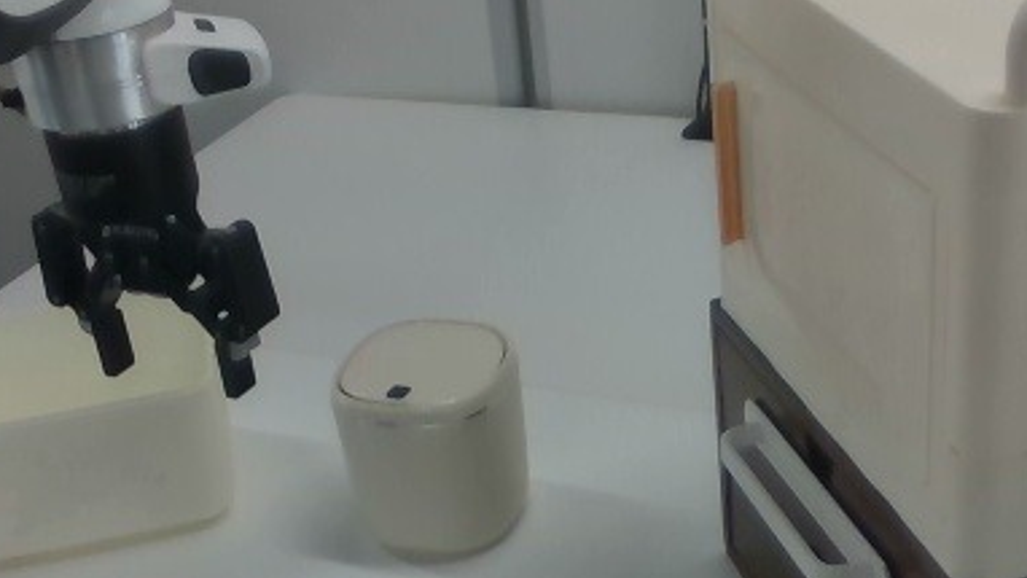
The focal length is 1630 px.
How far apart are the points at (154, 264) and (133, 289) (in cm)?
3.7
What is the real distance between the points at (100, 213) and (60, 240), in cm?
7.8
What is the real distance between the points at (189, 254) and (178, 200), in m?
0.030
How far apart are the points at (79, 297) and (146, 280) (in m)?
0.064
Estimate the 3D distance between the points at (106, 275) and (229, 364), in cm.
8.6
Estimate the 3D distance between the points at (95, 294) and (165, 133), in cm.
11.8
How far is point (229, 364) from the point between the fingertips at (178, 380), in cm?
5.5
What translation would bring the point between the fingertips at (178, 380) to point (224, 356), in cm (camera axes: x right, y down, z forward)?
3.4, -1.1, -4.5
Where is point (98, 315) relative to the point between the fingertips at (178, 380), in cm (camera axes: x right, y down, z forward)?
-4.7, -3.8, -0.4
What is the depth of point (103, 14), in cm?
81.5
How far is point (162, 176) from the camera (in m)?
0.870
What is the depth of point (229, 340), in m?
0.915
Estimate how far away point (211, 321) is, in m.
0.907
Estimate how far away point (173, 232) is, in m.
0.888
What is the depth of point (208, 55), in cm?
84.7
